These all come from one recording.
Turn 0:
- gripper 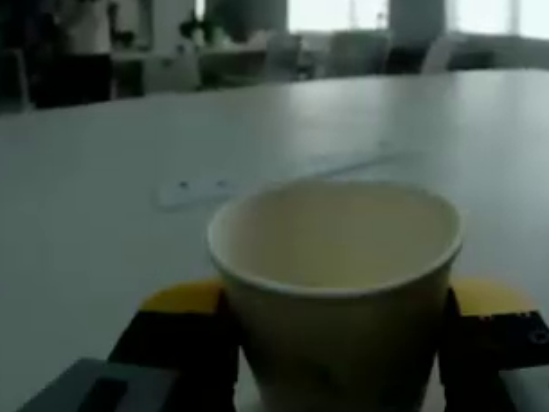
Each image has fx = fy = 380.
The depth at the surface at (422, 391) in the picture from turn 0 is 0.106 m.
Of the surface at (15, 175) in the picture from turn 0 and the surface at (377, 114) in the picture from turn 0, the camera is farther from the surface at (377, 114) in the picture from turn 0.
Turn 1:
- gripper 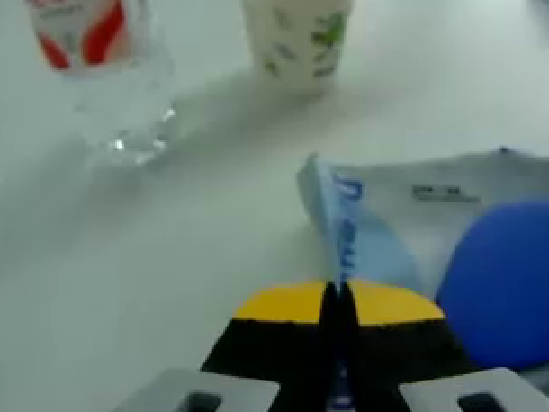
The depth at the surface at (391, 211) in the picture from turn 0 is 0.117 m.
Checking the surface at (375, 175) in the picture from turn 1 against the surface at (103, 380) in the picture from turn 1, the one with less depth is the surface at (103, 380) in the picture from turn 1.
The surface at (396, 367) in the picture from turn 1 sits 0.071 m from the camera.
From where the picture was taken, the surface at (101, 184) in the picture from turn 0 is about 0.351 m away.
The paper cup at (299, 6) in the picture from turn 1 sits 0.158 m from the camera.
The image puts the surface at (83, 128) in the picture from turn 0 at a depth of 0.567 m.
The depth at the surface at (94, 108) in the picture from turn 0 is 0.728 m.
